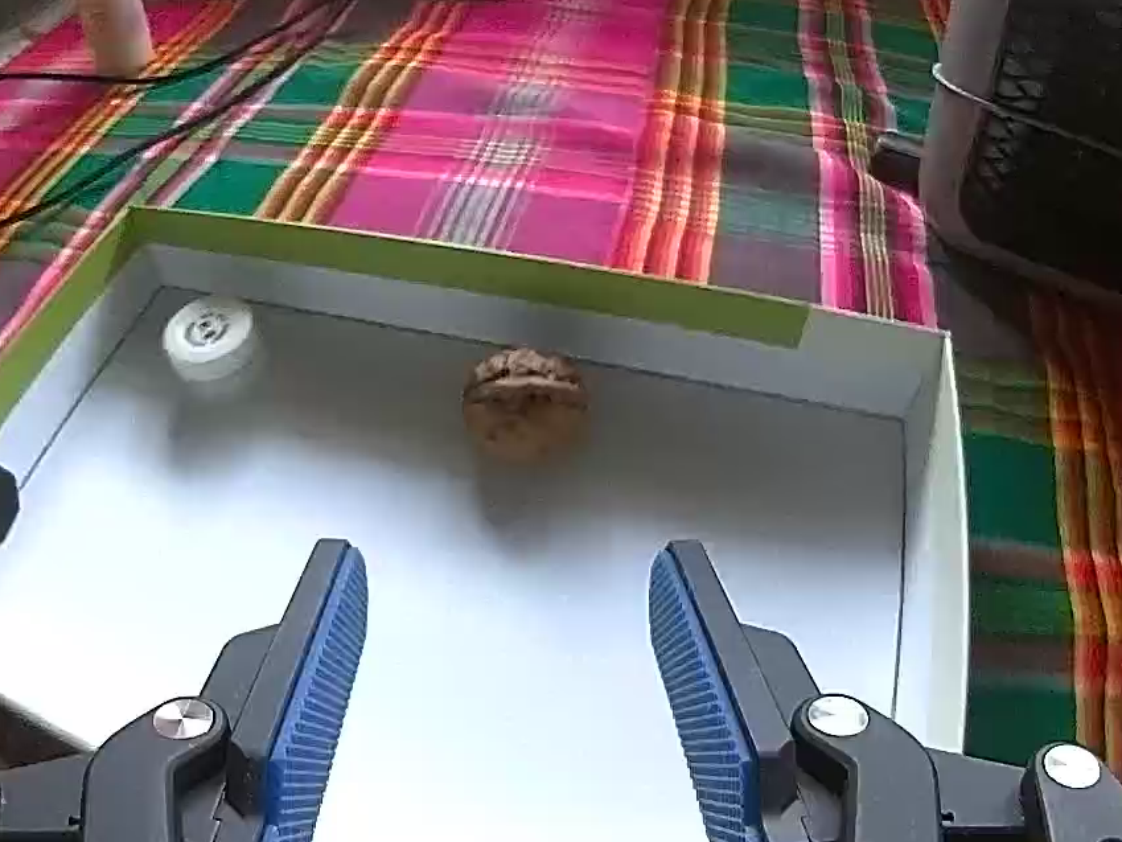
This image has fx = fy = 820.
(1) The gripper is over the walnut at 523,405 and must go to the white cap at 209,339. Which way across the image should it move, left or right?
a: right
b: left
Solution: b: left
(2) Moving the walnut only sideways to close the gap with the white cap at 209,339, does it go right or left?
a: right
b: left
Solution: b: left
